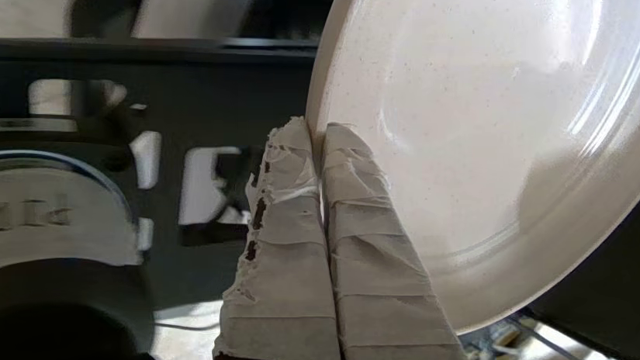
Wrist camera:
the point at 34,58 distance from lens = 18.8 centimetres
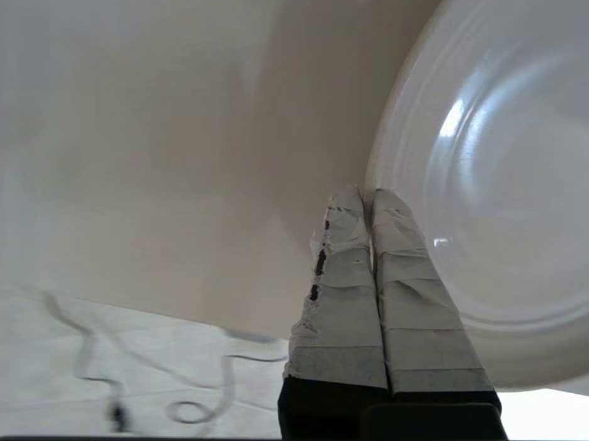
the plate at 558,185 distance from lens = 18.1 centimetres
